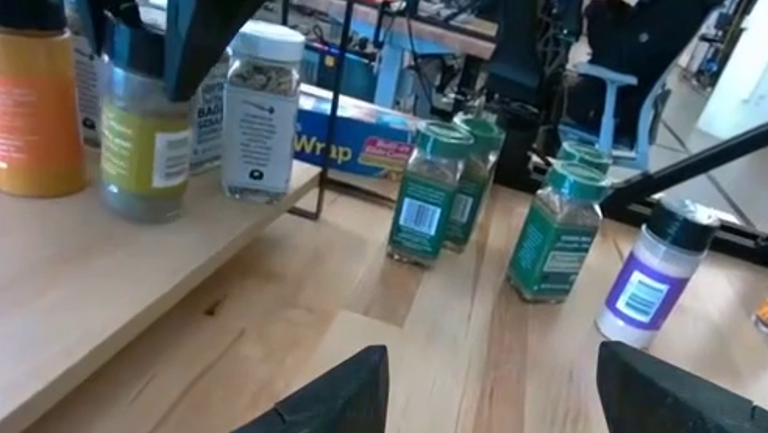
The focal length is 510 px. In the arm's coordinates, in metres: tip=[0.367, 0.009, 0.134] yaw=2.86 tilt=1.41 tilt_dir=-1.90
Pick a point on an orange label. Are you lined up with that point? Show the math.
Orange label: at (24, 103)
Spot straight below the gripper: below the picture
Offset right in the picture ≈ -0.222 m
Offset up in the picture ≈ 0.181 m
Picture right, in the arm's axes = (cos(yaw), sin(yaw)) = (cos(2.86), sin(2.86)) = (-0.961, 0.278)
Picture up, in the arm's axes = (-sin(yaw), cos(yaw)) = (-0.278, -0.961)
Move = offset right × picture right + offset up × picture up = -0.222 × (-0.961, 0.278) + 0.181 × (-0.278, -0.961) = (0.163, -0.236) m
New position = tip + move = (0.367, 0.009) + (0.163, -0.236) = (0.530, -0.227) m
Distance to move = √(0.163² + (-0.236)²) = 0.287 m
Lined up (within 0.02 m)? 0.287 ≥ 0.02, so no
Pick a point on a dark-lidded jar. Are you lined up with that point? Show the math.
Dark-lidded jar: at (489, 135)
Spot straight below the gripper: below the picture
Offset right in the picture ≈ 0.035 m
Offset up in the picture ≈ 0.324 m
Picture right, in the arm's axes = (cos(yaw), sin(yaw)) = (cos(2.86), sin(2.86)) = (-0.961, 0.278)
Picture up, in the arm's axes = (-sin(yaw), cos(yaw)) = (-0.278, -0.961)
Move = offset right × picture right + offset up × picture up = 0.035 × (-0.961, 0.278) + 0.324 × (-0.278, -0.961) = (-0.124, -0.302) m
New position = tip + move = (0.367, 0.009) + (-0.124, -0.302) = (0.243, -0.293) m
Distance to move = √((-0.124)² + (-0.302)²) = 0.326 m
Lined up (within 0.02 m)? 0.326 ≥ 0.02, so no
